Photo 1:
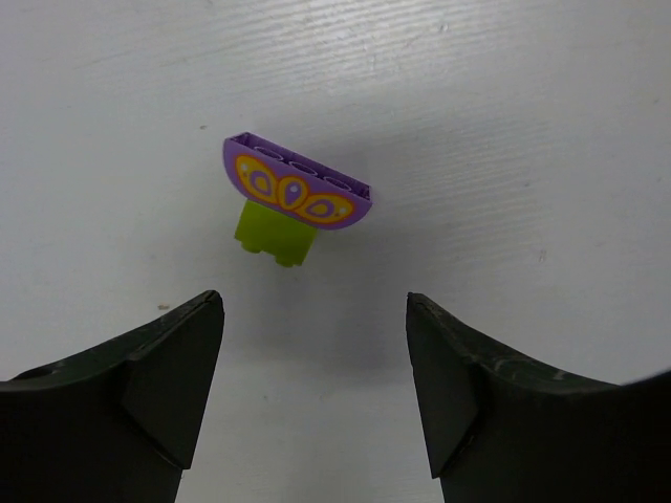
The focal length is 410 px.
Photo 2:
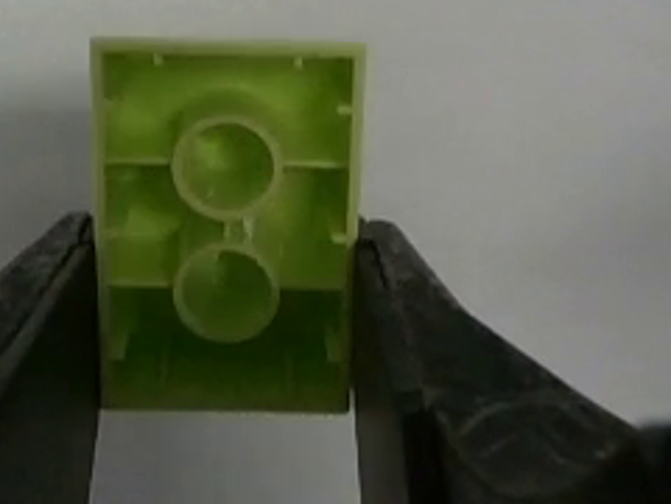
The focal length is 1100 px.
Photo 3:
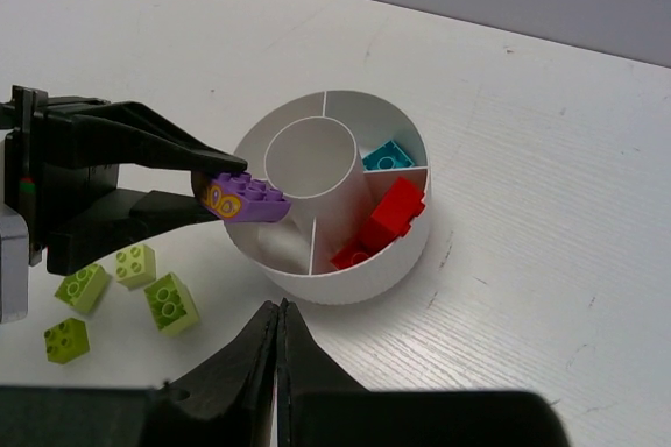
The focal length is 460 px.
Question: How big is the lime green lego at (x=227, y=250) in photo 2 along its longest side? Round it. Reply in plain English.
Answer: It comes to about 5 centimetres.

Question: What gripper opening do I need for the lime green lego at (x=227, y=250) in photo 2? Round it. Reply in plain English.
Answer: I'd say 3 centimetres.

